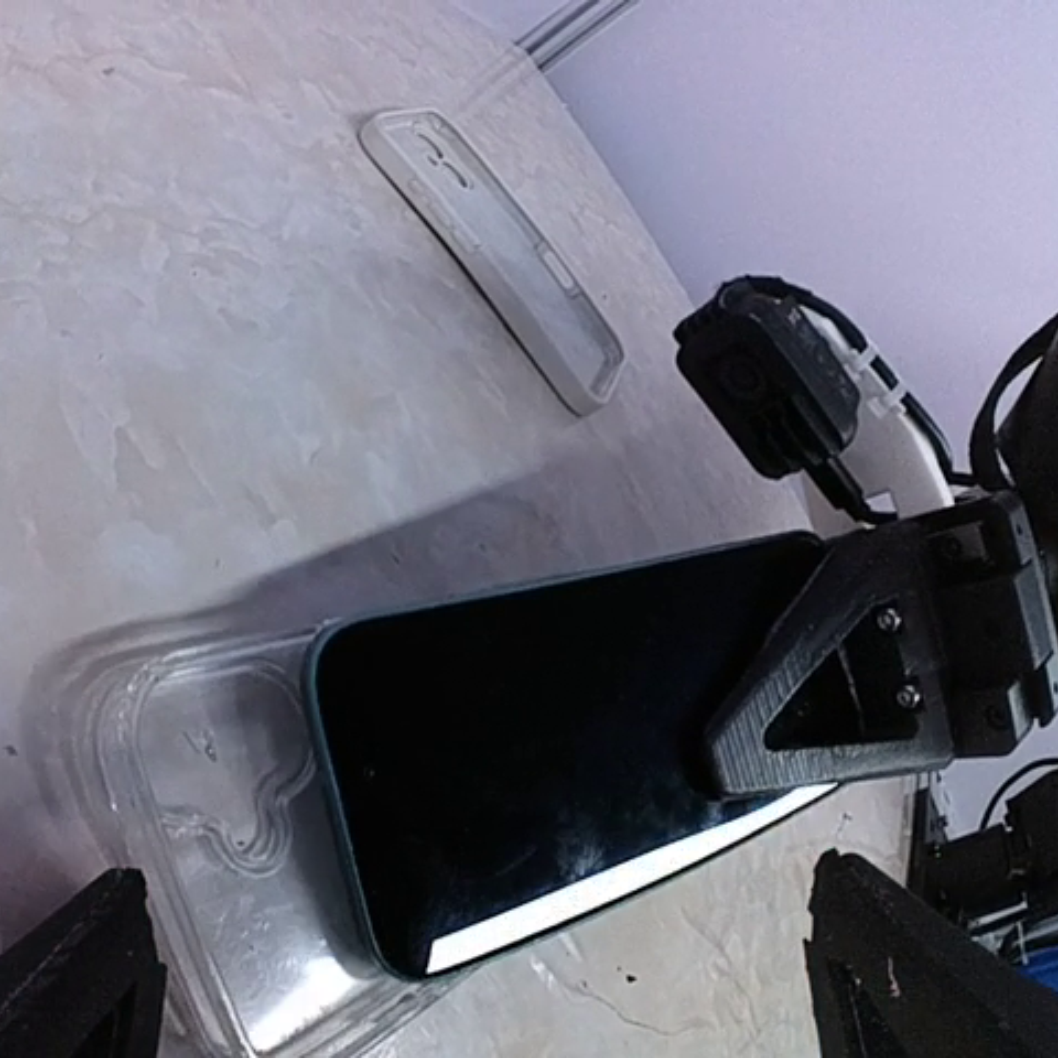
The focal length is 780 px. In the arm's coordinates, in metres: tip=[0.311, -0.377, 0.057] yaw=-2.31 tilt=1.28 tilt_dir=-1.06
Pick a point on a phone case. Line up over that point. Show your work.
Phone case: at (195, 851)
Going straight down, the gripper lands at: (279, 946)
Offset right in the picture ≈ -0.019 m
Offset up in the picture ≈ 0.013 m
Picture right, in the arm's axes = (cos(yaw), sin(yaw)) = (cos(-2.31), sin(-2.31)) = (-0.674, -0.739)
Picture up, in the arm's axes = (-sin(yaw), cos(yaw)) = (0.739, -0.674)
Move = offset right × picture right + offset up × picture up = -0.019 × (-0.674, -0.739) + 0.013 × (0.739, -0.674) = (0.022, 0.005) m
Target = tip + move = (0.311, -0.377) + (0.022, 0.005) = (0.333, -0.372) m
Length of the move = √(0.022² + 0.005²) = 0.023 m
Lined up before moving (within 0.02 m)? 0.023 ≥ 0.02, so no
